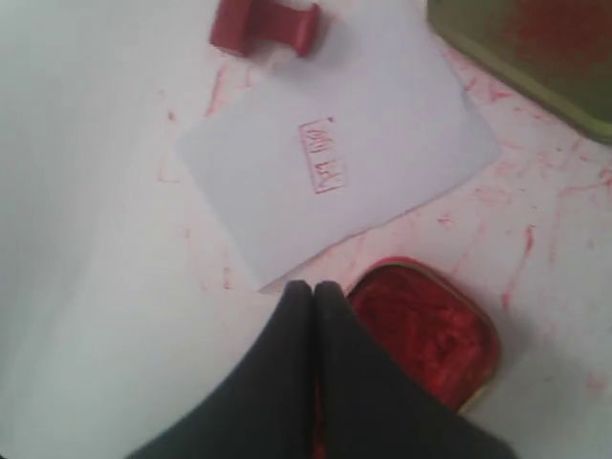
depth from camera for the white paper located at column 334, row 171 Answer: 25.8 centimetres from the camera.
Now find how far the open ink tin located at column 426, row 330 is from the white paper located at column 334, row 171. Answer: 9.7 centimetres
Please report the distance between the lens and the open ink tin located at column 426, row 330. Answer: I'd say 24.8 centimetres.
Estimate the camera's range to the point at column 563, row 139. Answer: About 23.3 centimetres.
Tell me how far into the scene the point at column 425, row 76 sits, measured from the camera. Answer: Estimated at 24.4 centimetres.
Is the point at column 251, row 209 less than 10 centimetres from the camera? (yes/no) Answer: no
